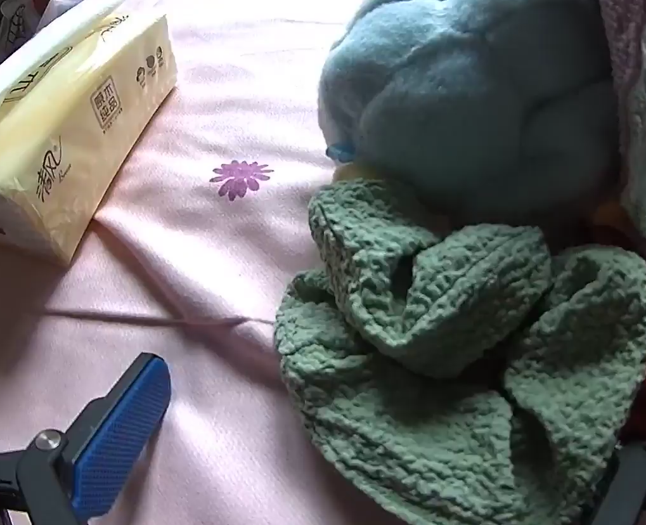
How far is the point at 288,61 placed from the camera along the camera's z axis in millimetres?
162

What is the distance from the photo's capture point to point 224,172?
126 millimetres

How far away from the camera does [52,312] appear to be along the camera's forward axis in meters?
0.10

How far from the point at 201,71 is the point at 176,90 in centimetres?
1.7

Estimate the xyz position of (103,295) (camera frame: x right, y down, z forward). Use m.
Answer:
(-0.066, 0.010, 0.103)

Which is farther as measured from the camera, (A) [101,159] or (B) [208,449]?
(A) [101,159]

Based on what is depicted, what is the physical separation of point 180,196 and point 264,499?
0.310ft

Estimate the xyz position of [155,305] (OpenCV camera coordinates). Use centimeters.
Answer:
(-4.7, 1.2, 10.1)

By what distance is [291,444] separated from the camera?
3.18 inches

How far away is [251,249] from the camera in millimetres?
109

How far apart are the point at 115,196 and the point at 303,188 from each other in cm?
6.9

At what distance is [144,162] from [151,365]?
0.08 meters

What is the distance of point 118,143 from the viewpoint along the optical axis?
0.13m

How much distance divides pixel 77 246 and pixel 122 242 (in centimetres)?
1.9

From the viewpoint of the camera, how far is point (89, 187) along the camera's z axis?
11.6cm

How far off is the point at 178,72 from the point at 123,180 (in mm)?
71

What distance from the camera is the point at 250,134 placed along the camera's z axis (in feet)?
0.45

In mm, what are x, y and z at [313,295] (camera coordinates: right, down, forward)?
(-2, 7, 81)

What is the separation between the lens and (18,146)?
3.45 inches

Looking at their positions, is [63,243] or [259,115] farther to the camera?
[259,115]

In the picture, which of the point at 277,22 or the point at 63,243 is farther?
the point at 277,22

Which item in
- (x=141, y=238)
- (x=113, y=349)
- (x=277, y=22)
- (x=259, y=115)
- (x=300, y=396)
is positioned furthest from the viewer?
(x=277, y=22)

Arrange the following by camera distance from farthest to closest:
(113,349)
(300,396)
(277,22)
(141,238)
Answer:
(277,22), (141,238), (113,349), (300,396)
